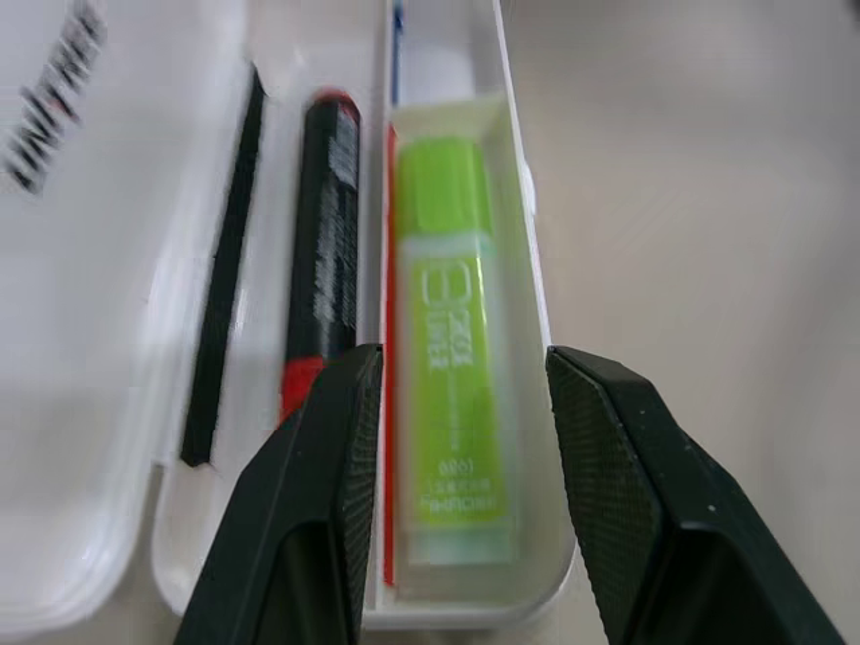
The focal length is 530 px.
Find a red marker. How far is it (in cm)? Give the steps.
Position in the image: (319, 257)
Edges: (294, 254), (357, 259)
Span in pixels = √((357 − 294)² + (259 − 254)²) = 63 px
Actual span ≈ 1.6 cm
Distance = focal length × actual span ÷ span in pixels = 530 × 1.6 ÷ 63 = 13.5 cm
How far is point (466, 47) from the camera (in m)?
0.18
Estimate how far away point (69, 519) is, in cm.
9.5
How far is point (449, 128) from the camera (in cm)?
15.3
